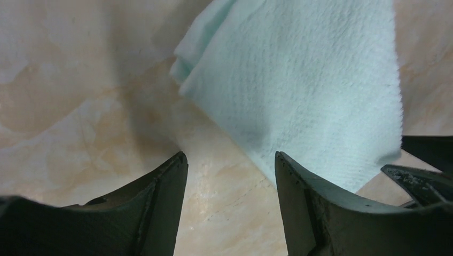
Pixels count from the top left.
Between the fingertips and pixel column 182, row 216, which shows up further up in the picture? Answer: the fingertips
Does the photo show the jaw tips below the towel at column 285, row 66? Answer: yes
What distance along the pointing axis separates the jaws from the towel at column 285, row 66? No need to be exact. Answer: 0.04 m
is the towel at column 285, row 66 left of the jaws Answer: no
